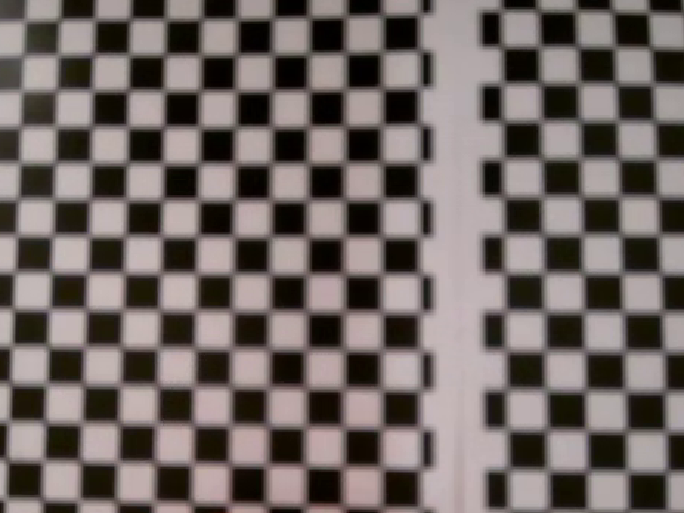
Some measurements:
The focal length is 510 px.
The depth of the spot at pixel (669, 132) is 99 millimetres.
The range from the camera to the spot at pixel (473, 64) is 98 millimetres.
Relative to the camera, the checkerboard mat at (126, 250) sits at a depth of 91 millimetres.
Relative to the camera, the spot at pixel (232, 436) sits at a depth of 89 millimetres.
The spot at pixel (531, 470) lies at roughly 92 millimetres from the camera.
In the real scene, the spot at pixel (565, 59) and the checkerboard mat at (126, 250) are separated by 87 millimetres, point to point.
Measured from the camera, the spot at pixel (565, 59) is 99 millimetres away.
